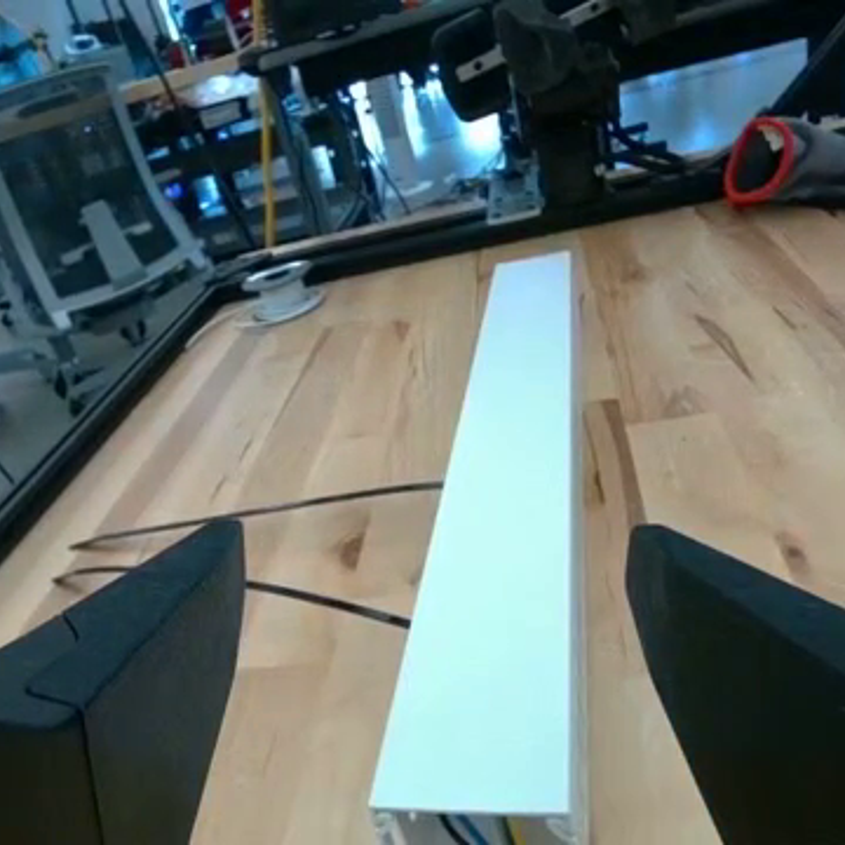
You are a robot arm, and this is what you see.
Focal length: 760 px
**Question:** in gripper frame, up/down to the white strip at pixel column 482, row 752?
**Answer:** Down by 9.6 centimeters

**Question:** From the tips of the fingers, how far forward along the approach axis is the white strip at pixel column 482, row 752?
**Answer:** 6.6 centimeters

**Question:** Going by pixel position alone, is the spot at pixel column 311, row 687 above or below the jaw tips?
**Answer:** Below

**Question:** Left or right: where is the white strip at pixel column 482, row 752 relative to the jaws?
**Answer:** Right

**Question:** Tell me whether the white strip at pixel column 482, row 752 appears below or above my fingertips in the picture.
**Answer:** Below

